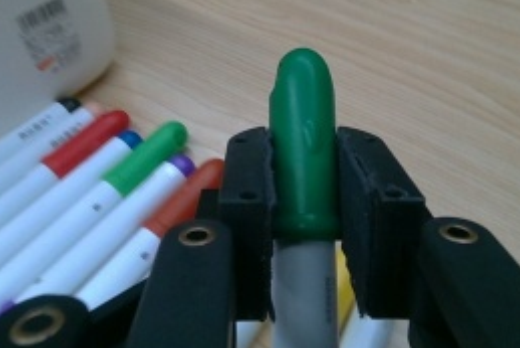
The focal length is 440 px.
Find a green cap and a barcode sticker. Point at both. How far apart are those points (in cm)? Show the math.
Green cap: pixel (302, 143), depth ≈ 9.6 cm
Barcode sticker: pixel (51, 33), depth ≈ 21.3 cm
Offset in the image plane ≈ 12.4 cm
Depth offset = 21.3 - 9.6 = 11.7 cm
Total distance = √(offset in the image plane² + depth offset²) = √(12.4² + 11.7²) = 17.0 cm
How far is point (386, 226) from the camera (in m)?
0.07
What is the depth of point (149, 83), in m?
0.26
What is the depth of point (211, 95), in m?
0.25
